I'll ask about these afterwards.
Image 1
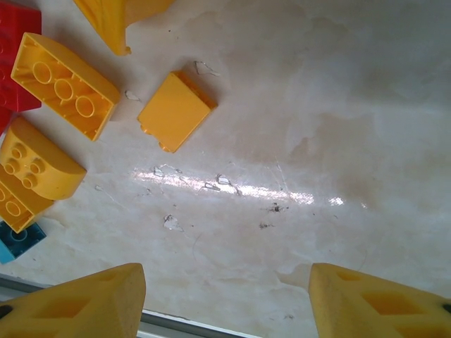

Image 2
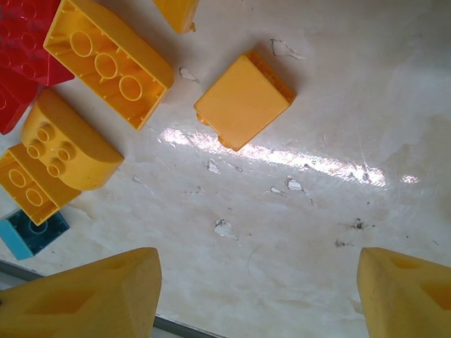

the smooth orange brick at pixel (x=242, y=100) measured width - 41 mm
